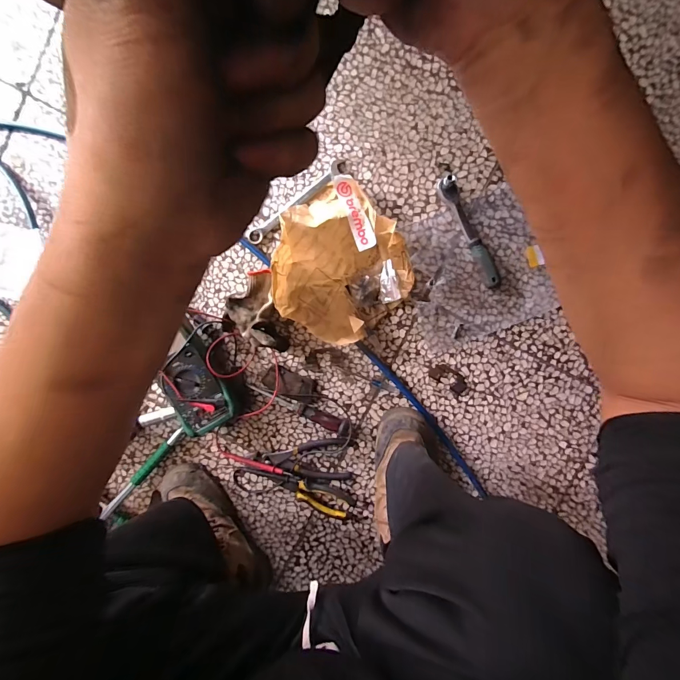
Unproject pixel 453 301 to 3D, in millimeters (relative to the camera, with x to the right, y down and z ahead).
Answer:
(202, -69, 614)

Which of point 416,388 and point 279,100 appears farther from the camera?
point 416,388

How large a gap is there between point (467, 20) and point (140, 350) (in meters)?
0.21

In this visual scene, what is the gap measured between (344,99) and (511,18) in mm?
536

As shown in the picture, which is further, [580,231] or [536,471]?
[536,471]

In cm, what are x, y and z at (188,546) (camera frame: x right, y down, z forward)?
(-20.5, 27.8, 46.5)

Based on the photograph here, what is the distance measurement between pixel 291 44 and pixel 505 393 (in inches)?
24.74

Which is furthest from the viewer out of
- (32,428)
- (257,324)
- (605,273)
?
(257,324)

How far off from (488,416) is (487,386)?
0.181 feet

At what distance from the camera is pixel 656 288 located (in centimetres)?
17.9

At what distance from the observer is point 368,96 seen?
591mm

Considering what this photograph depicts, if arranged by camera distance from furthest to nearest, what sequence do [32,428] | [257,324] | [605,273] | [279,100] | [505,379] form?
[505,379]
[257,324]
[605,273]
[32,428]
[279,100]

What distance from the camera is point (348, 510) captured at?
2.128 ft

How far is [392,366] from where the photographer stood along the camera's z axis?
0.63 meters

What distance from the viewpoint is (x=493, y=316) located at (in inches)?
24.13

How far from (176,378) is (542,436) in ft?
2.14

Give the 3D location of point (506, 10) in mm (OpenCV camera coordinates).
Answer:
(68, -135, 141)

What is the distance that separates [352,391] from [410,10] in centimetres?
53.3

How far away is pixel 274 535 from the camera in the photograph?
25.89 inches

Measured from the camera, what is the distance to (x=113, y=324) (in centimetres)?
14.1

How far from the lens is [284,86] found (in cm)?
12.5

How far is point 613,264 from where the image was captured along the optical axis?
7.32 inches

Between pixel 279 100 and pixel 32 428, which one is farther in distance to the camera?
pixel 32 428
